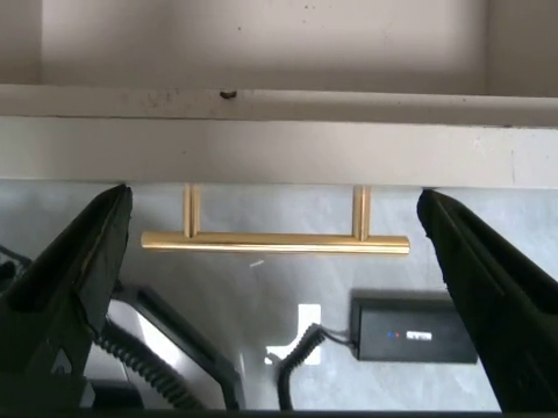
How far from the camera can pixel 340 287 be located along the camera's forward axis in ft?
2.31

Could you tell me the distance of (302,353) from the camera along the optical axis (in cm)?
70.2

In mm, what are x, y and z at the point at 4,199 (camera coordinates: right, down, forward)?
(-501, -18, 648)

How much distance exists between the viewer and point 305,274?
695mm

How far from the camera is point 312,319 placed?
2.307 feet

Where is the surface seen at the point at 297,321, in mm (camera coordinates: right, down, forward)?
(31, 206, 701)

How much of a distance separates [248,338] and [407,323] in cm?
28.4

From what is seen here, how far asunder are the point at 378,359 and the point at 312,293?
0.16 meters

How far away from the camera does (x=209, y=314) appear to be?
684mm

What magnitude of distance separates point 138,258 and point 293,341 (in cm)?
32.2

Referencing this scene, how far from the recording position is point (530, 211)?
0.75m

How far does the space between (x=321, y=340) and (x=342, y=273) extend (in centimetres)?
13.0

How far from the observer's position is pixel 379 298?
705 millimetres

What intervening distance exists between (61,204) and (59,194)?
2.0 cm

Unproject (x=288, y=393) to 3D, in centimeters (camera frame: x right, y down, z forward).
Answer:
(1.7, 34.2, 70.4)

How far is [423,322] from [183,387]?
454 millimetres

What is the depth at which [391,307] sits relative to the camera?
0.69m

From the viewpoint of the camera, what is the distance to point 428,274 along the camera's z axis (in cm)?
71.7
